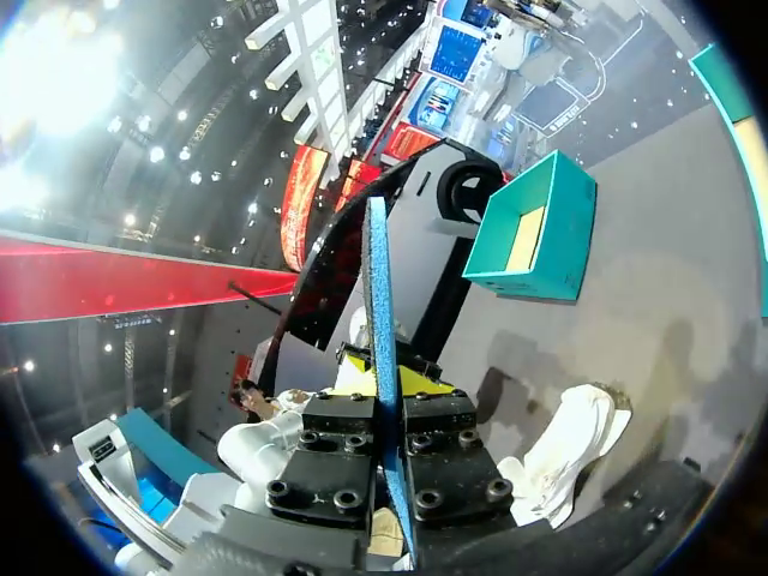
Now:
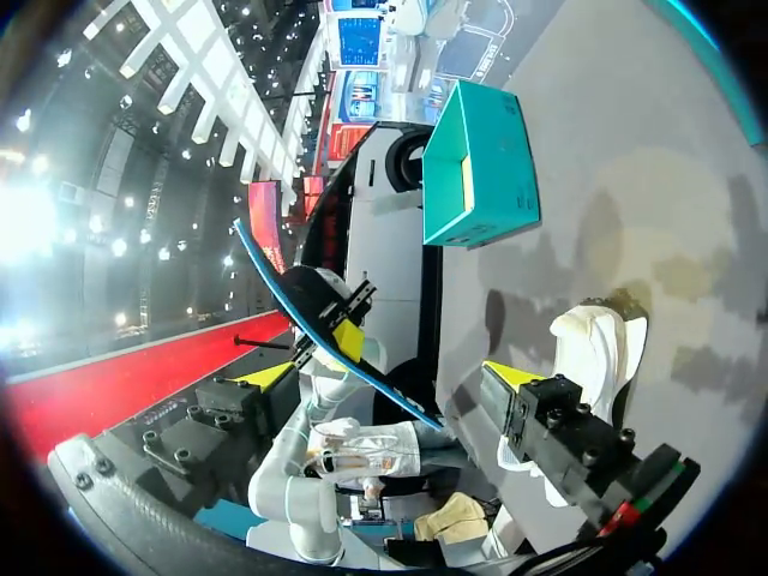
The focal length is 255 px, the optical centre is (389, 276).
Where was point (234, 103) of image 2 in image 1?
[316, 65]
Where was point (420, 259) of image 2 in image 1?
[437, 280]
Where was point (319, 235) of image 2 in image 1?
[351, 222]
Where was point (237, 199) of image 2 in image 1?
[283, 155]
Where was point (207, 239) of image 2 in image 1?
[240, 180]
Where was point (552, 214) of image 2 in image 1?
[589, 298]
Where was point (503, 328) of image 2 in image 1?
[506, 378]
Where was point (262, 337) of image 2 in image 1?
[254, 291]
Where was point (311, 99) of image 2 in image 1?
[388, 89]
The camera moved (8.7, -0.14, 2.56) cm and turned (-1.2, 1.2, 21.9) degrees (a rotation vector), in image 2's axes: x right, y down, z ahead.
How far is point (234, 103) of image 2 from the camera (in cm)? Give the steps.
Match in image 1: (316, 65)
Lens distortion: too large to triangulate
Estimated depth ≈ 477.2 cm
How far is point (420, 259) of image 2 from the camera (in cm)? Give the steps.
Match in image 1: (437, 280)
Lens distortion: small
With the camera's turn undone = (437, 280) rotated by (1.2, -1.2, -21.9) degrees = (429, 258)
Disparity in x = 429 - 420 = 9 px, too small to triangulate
Estimated depth ≈ 275.1 cm
